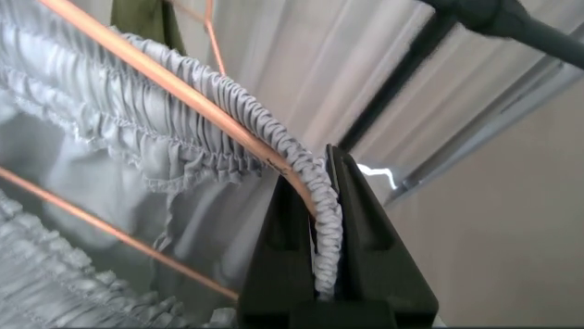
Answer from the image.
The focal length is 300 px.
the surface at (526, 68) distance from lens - 1155 millimetres.
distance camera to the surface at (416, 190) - 1502 millimetres.
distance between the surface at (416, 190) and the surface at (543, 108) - 616 millimetres.
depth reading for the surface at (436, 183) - 1407 millimetres.
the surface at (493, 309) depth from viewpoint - 1121 millimetres.
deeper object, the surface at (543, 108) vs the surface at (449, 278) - The surface at (449, 278).
